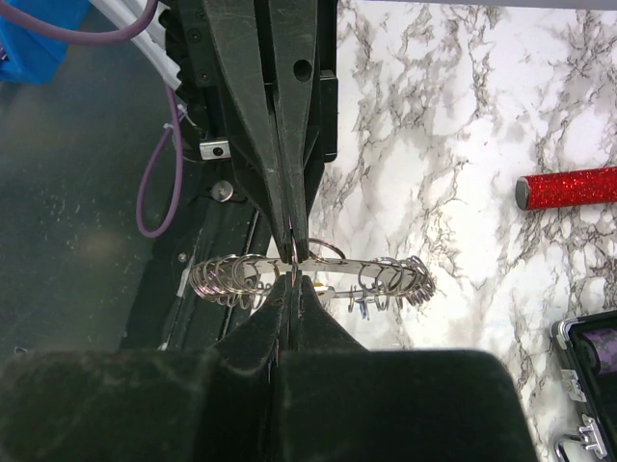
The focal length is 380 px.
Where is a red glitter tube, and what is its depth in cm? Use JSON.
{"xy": [583, 187], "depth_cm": 39.9}
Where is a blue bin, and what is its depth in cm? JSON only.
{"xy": [33, 58], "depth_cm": 57.4}
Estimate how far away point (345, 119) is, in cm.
51.1
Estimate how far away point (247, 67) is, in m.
0.159
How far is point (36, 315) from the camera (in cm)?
50.0
